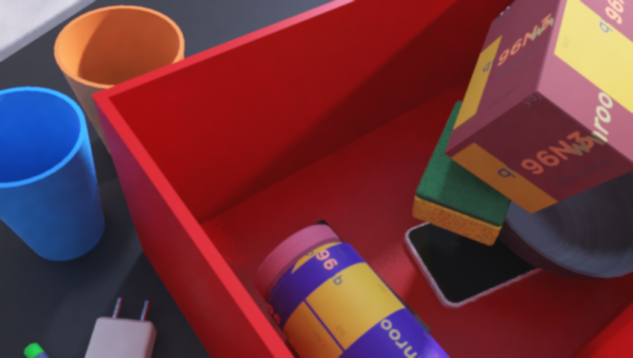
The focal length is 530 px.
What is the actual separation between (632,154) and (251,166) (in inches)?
9.98

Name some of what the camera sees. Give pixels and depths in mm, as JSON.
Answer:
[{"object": "jar", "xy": [337, 302], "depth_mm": 284}, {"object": "cup", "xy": [58, 194], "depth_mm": 325}, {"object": "plug", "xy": [122, 335], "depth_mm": 349}]

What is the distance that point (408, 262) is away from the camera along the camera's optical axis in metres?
0.425

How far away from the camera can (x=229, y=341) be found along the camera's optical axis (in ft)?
0.893

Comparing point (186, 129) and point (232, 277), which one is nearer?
point (232, 277)

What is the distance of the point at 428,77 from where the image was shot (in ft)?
1.627

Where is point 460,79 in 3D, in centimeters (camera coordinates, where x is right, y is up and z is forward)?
(15.0, 10.4, 54.9)

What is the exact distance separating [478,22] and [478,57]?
0.198 ft

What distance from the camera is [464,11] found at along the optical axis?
0.448 meters

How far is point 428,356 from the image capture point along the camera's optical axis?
0.272 m

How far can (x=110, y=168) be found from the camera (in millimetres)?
448

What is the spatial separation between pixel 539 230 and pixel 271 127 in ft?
0.779

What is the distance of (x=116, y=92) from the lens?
0.898ft

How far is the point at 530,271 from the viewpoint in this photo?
423 millimetres

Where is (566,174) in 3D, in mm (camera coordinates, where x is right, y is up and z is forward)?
(140, 3, 295)

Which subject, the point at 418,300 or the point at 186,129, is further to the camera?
the point at 418,300

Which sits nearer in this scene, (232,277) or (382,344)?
(232,277)

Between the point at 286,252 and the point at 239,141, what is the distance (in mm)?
106
